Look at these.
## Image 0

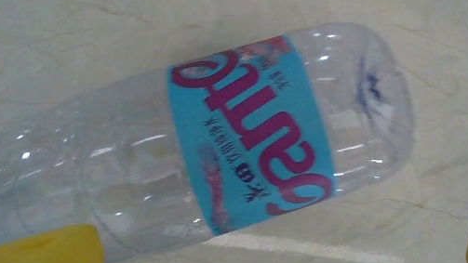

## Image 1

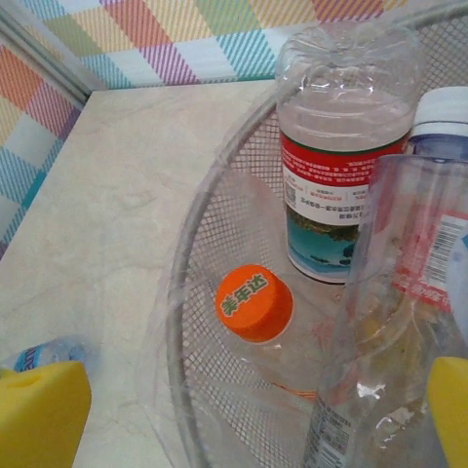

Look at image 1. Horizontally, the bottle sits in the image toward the right.
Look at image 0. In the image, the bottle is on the left.
